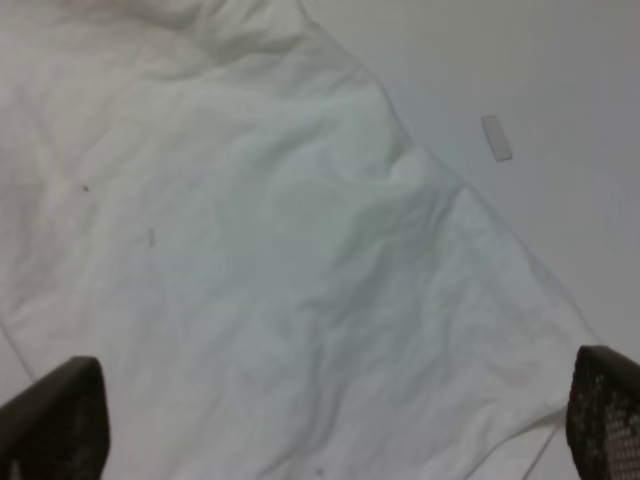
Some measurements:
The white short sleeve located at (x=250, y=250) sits 332 millimeters from the camera.
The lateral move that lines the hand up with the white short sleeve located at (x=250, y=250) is 41 millimeters left.
